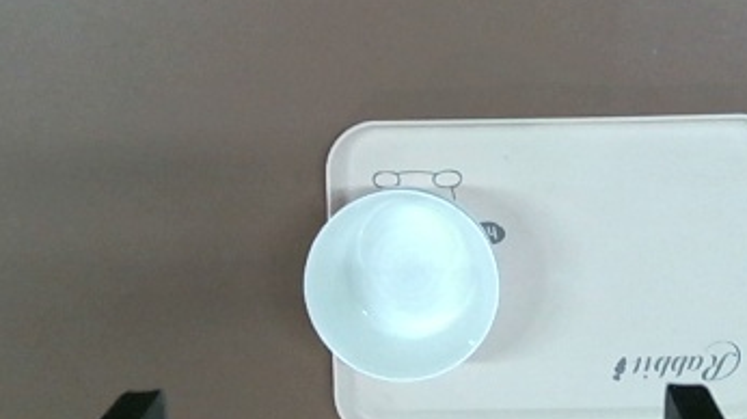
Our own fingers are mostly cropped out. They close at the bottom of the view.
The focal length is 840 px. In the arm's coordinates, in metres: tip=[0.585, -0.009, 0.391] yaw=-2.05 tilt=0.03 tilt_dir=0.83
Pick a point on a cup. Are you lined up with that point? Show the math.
Cup: pixel (402, 277)
Where the gripper would land: (477, 133)
Error right in the picture ≈ -0.051 m
Error up in the picture ≈ -0.092 m
Picture right, in the arm's axes = (cos(yaw), sin(yaw)) = (cos(-2.05), sin(-2.05)) = (-0.461, -0.887)
Picture up, in the arm's axes = (-sin(yaw), cos(yaw)) = (0.887, -0.461)
Move = error right * picture right + error up * picture up = -0.051 * (-0.461, -0.887) + (-0.092) * (0.887, -0.461) = (-0.058, 0.088) m
Target = tip + move = (0.585, -0.009) + (-0.058, 0.088) = (0.527, 0.079) m
Distance to move = sqrt((-0.058)^2 + 0.088^2) = 0.105 m
Lined up (within 0.02 m)? 0.105 >= 0.02, so no
